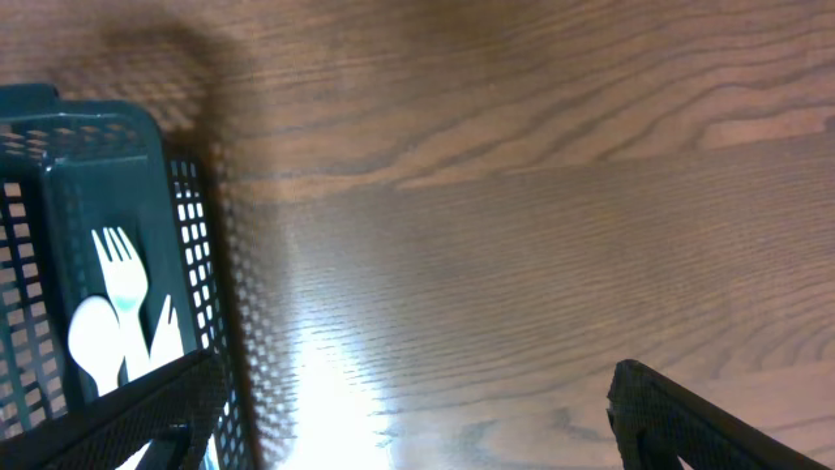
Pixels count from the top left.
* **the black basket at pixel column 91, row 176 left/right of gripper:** Left.
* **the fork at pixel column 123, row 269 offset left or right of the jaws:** Left 19 centimeters.
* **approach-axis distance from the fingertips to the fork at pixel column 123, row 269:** 17 centimeters.
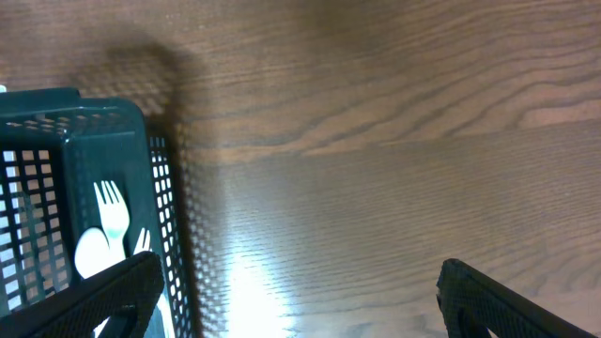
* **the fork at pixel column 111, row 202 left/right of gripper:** Left.
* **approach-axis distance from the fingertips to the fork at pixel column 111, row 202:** 17 centimeters.
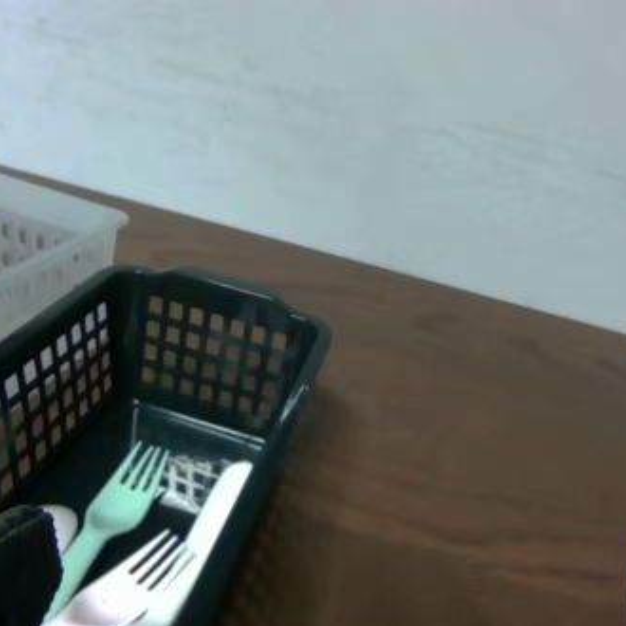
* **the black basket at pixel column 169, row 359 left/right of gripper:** Left.
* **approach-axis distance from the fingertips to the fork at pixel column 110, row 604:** 11 centimeters.
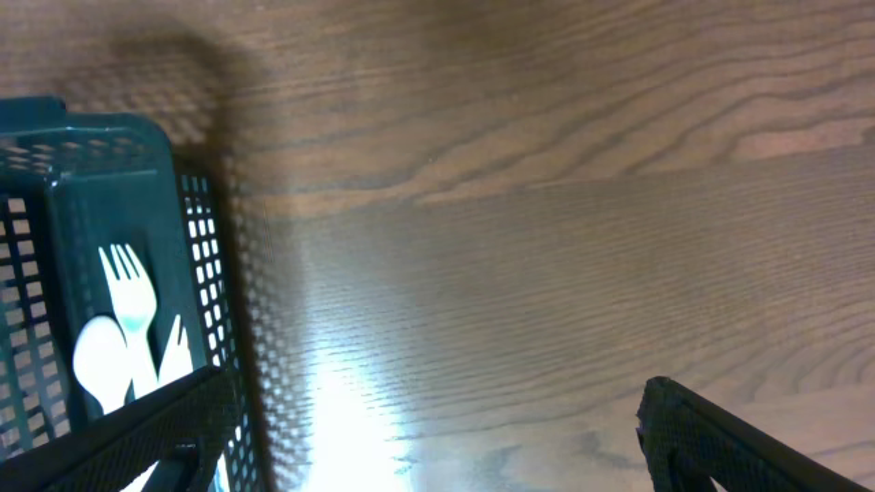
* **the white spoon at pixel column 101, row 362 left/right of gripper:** Left.
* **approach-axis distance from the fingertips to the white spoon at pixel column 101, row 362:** 14 centimeters.
